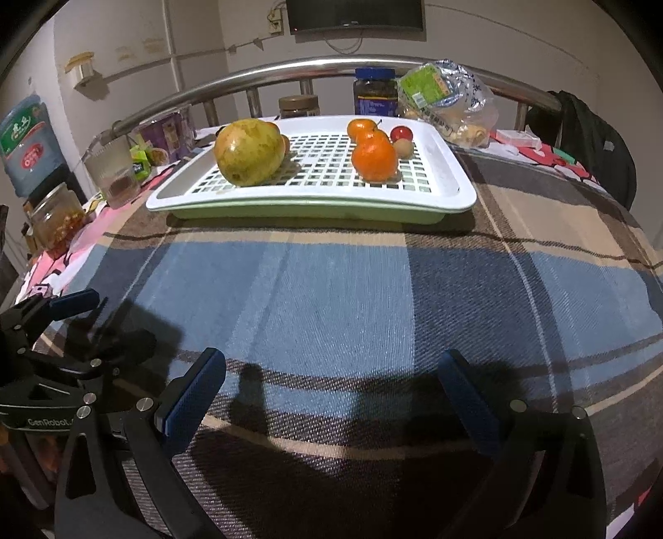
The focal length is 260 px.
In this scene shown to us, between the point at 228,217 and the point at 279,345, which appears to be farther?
the point at 228,217

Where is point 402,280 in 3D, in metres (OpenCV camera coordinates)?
(0.047, 0.003, 0.162)

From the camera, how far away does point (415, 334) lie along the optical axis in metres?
0.135

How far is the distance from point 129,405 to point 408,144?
1.141 feet

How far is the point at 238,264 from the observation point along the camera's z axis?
184 millimetres

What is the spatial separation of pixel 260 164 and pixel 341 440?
220mm

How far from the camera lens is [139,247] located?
21.5cm

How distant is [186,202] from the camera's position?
0.191 m

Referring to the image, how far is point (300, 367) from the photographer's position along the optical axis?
0.128 m

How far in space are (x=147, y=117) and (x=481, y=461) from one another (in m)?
0.987

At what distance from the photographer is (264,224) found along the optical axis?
0.214 metres

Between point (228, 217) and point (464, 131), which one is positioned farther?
point (464, 131)

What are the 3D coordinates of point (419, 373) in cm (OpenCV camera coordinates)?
(4.6, 5.0, 12.0)

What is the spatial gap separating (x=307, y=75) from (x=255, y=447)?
25.54 inches

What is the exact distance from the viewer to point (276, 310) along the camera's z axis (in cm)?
15.4

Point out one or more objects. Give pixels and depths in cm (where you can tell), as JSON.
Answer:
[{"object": "small tan round fruit", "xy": [403, 147], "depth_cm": 25.3}, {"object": "white slotted tray", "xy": [452, 183], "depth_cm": 19.1}, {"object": "dark backpack", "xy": [589, 141]}, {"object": "big yellow-green mango", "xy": [250, 151], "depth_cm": 19.9}, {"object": "snack bag", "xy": [452, 104], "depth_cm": 29.8}]

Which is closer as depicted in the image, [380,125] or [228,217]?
[228,217]

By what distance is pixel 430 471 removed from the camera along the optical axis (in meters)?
0.084
